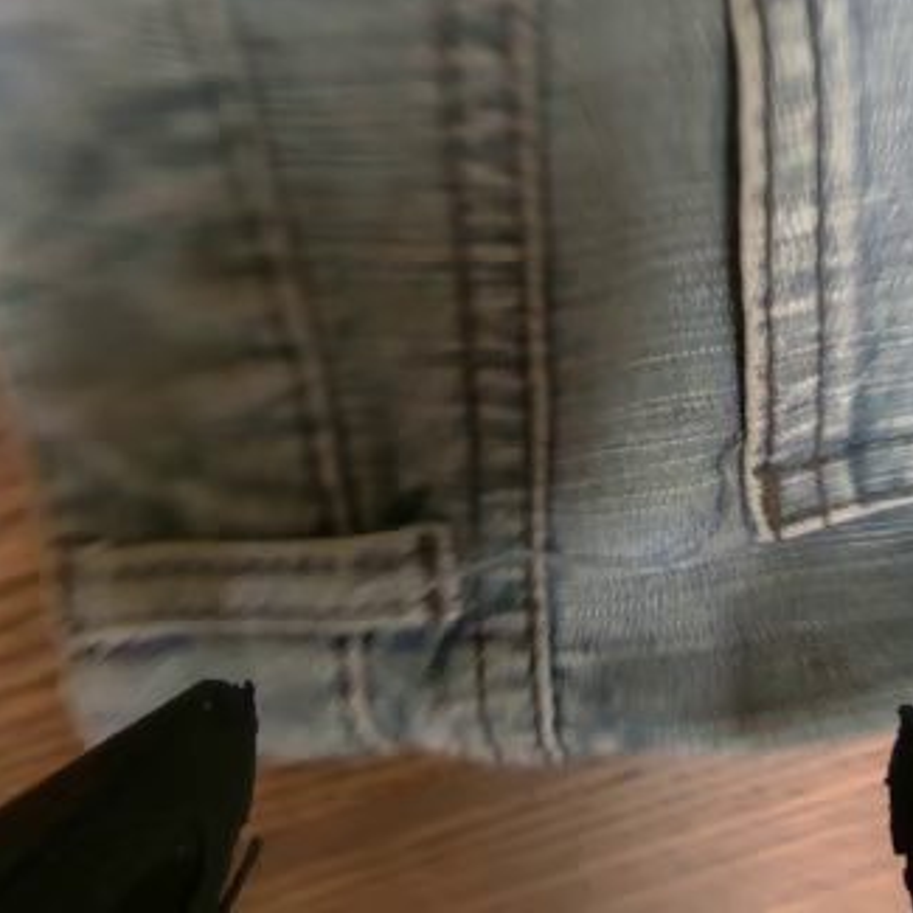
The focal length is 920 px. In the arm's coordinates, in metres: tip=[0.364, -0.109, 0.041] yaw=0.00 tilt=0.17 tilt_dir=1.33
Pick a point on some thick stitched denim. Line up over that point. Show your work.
Thick stitched denim: pixel (726, 324)
Where the gripper would land: (567, 615)
Error right in the image ≈ 0.020 m
Error up in the image ≈ 0.038 m
Image right, in the arm's axes = (cos(yaw), sin(yaw)) = (cos(0.00), sin(0.00)) = (1.000, 0.000)
Image up, in the arm's axes = (-sin(yaw), cos(yaw)) = (0.000, 1.000)
Move = error right × image right + error up × image up = 0.020 × (1.000, 0.000) + 0.038 × (0.000, 1.000) = (0.020, 0.038) m
New position = tip + move = (0.364, -0.109) + (0.020, 0.038) = (0.384, -0.071) m
Distance to move = √(0.020² + 0.038²) = 0.043 m
Lined up to begin with (within 0.02 m)? 0.043 ≥ 0.02, so no
